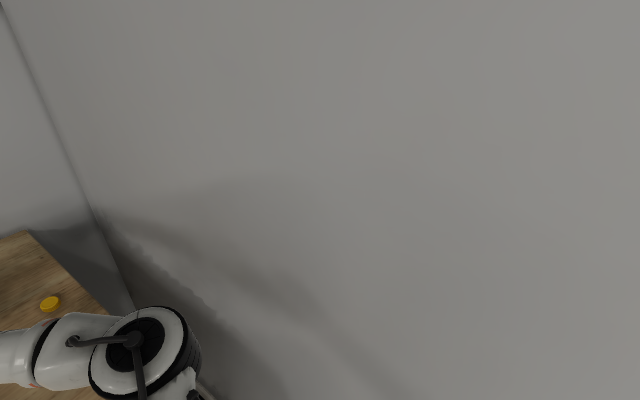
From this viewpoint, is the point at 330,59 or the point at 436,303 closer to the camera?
the point at 330,59

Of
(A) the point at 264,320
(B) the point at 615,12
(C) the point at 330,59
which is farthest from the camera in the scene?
(A) the point at 264,320

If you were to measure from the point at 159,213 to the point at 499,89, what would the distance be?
2.047 ft

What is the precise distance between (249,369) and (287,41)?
79.8 centimetres

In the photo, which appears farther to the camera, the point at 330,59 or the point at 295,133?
the point at 295,133

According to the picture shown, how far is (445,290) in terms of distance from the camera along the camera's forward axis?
289 mm

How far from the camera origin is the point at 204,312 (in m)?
0.740

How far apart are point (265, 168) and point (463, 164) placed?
0.222m

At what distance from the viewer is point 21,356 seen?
265 mm

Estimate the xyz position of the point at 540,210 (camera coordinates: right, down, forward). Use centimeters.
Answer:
(16.3, 0.8, 20.9)

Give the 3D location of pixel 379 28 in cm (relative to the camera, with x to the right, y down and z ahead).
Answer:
(4.4, -12.8, 21.0)

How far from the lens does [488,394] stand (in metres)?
0.324

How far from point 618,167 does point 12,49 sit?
956 mm

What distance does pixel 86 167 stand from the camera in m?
0.713

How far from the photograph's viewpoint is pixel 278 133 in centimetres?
31.2

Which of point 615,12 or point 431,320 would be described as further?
point 431,320

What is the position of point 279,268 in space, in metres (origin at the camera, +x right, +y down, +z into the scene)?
(-0.063, 0.107, 0.441)

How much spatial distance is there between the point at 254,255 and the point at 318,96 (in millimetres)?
295

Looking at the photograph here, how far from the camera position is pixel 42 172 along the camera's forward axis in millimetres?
717

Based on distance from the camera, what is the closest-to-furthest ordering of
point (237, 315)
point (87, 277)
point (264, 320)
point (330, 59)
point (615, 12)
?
point (615, 12), point (330, 59), point (264, 320), point (237, 315), point (87, 277)

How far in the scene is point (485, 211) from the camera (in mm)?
230

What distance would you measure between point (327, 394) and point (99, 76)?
711 millimetres

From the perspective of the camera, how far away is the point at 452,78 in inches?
7.88
